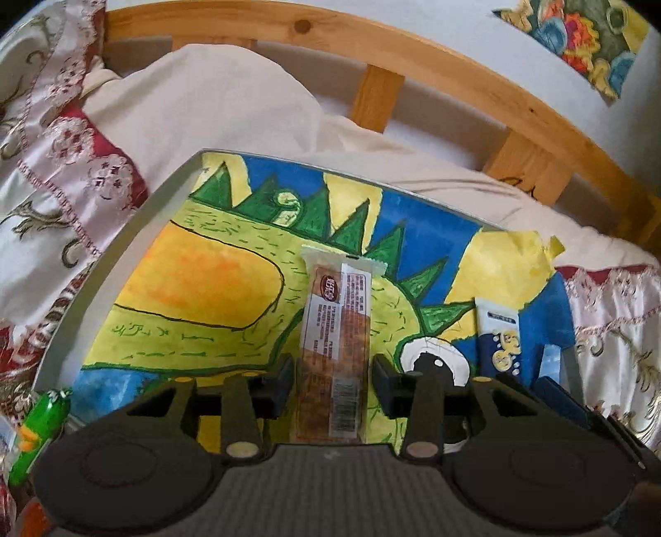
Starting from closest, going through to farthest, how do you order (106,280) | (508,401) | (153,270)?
1. (508,401)
2. (106,280)
3. (153,270)

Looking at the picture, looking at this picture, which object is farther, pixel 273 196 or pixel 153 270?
pixel 273 196

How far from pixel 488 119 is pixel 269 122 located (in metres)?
0.26

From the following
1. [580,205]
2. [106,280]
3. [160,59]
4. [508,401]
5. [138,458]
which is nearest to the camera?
[138,458]

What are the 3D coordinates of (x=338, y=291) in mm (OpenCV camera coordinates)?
(3, 2, 182)

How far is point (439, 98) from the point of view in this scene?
0.30 meters

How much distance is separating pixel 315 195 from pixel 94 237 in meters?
0.20

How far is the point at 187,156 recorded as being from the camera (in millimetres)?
253

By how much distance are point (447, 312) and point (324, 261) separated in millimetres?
108

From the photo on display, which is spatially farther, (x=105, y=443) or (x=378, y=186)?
(x=378, y=186)

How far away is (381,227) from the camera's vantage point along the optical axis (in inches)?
10.28

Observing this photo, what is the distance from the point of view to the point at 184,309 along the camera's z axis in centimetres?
19.1

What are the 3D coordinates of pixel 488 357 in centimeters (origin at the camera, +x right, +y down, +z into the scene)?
(11.3, 5.1, 19.9)

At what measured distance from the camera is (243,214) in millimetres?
248

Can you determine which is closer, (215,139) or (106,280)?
(106,280)

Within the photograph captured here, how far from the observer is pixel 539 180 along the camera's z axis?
0.33 meters

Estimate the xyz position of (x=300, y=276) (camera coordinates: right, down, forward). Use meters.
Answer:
(-0.024, -0.008, 0.224)

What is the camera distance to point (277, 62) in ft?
0.95

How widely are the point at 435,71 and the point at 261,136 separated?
0.21 metres

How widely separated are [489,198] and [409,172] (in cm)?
9.1

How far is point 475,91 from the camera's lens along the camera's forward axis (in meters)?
0.27

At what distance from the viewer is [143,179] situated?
0.766ft

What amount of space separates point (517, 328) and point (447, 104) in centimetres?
27.2
